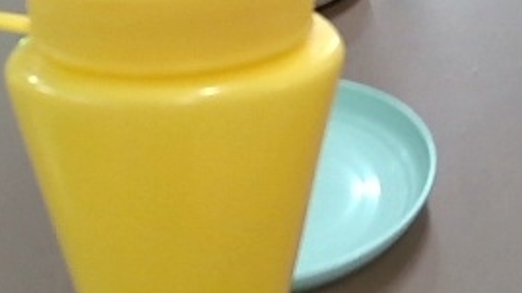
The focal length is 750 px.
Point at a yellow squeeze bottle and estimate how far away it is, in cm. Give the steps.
Position in the image: (175, 72)
Opposite edges: (11, 92), (317, 154)
Apparent size = √((317 - 11)² + (154 - 92)²) = 312 px
Physical size ≈ 3.7 cm
Depth = focal length × physical size / apparent size = 750 × 3.7 / 312 = 8.9 cm
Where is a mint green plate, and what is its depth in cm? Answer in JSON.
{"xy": [377, 156], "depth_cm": 44.9}
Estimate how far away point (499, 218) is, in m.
0.406
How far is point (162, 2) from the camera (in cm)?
8.0
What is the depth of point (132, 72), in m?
0.081
